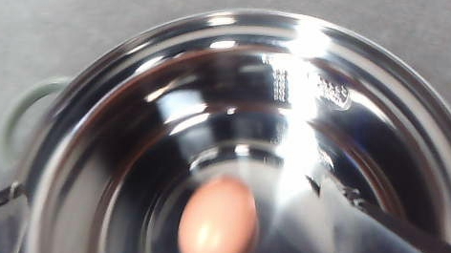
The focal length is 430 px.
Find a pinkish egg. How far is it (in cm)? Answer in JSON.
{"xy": [218, 222], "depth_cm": 24.9}
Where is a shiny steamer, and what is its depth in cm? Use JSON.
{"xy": [228, 18], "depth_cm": 24.6}
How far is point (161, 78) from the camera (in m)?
0.254
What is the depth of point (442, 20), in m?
0.374
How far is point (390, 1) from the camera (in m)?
0.395
